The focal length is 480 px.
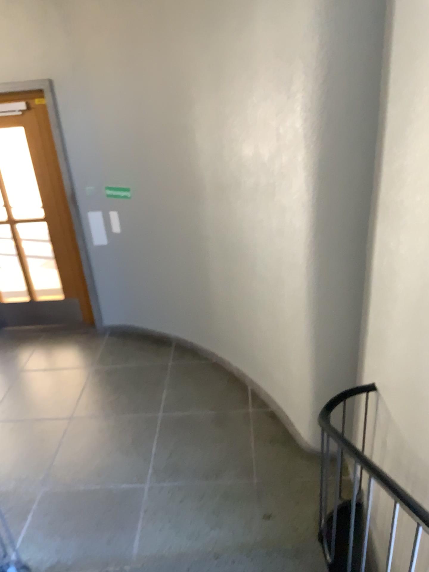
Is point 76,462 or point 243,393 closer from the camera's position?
point 76,462

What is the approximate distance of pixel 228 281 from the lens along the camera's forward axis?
3898mm

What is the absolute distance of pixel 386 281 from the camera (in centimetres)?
230

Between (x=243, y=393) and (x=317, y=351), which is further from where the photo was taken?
(x=243, y=393)

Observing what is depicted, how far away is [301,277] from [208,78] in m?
1.52

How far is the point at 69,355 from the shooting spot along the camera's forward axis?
15.3ft

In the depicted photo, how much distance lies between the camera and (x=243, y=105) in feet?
9.99

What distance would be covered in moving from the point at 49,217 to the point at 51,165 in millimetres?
509

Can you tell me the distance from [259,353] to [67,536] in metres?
1.84

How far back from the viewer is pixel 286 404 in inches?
142

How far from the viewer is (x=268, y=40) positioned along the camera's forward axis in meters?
2.63

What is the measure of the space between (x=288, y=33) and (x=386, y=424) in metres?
2.05

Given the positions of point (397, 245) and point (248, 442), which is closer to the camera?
point (397, 245)

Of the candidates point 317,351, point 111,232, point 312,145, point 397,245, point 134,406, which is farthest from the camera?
point 111,232

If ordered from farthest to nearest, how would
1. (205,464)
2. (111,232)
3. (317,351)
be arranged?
(111,232) → (205,464) → (317,351)

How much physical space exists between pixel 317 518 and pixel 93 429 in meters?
1.96

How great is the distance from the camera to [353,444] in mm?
2963

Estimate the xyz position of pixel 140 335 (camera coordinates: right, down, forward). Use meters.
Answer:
(-0.75, 0.57, 4.91)

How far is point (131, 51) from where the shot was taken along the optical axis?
366 centimetres

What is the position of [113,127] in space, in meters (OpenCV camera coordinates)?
(-0.85, -1.30, 4.07)

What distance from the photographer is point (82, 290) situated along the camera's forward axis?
495 cm

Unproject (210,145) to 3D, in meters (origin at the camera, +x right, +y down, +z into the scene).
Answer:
(-0.03, -0.98, 3.49)

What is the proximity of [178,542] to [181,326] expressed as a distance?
7.01ft
